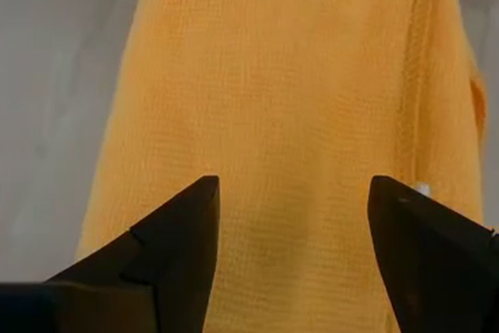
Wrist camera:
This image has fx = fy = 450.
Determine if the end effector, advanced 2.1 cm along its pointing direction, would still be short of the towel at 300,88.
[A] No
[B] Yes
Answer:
[B]
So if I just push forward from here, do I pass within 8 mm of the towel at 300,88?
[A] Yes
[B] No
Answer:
[B]
